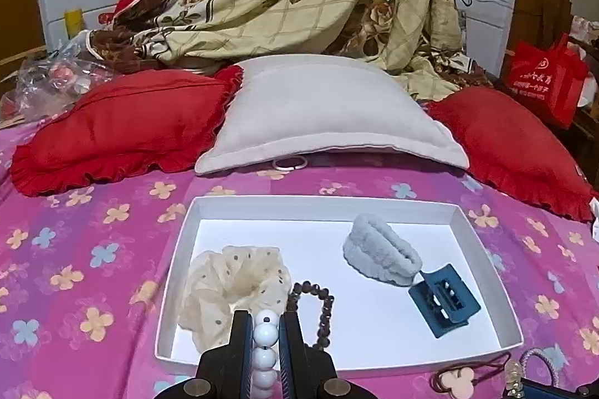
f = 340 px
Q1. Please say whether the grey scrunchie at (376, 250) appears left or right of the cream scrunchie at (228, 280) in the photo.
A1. right

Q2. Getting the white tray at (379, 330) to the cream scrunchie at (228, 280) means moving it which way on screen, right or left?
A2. left

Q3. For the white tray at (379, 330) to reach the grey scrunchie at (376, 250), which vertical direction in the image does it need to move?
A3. up

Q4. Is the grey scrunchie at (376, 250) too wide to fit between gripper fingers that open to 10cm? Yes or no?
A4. no

